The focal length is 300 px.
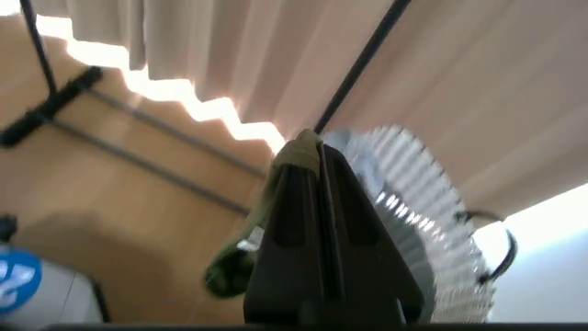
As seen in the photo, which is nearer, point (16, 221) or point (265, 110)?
point (16, 221)

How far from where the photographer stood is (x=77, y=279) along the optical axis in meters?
0.557

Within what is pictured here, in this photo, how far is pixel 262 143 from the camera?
107.0 cm

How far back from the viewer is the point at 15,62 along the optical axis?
88.9 centimetres

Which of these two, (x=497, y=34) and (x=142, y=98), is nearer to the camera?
(x=497, y=34)

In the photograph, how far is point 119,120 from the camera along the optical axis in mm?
920

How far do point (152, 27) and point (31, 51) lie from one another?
409 mm

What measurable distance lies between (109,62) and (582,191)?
149.4cm

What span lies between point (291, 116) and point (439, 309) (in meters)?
0.729

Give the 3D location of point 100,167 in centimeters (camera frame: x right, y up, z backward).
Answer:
(-53.7, 0.0, -83.5)

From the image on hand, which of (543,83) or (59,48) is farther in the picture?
(59,48)

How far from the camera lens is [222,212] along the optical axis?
0.899m

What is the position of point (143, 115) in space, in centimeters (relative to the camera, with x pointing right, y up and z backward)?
(-47.5, 16.8, -95.7)

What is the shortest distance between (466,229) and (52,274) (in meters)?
0.804

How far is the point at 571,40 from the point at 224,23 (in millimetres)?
860

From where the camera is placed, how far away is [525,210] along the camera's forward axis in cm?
96.6

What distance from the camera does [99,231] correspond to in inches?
29.84

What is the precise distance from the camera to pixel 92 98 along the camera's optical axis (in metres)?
0.922

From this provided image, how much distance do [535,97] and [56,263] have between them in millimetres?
1256

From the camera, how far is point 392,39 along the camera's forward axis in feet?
2.555

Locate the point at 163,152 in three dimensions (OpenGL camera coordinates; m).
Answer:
(-0.395, 0.048, -0.925)
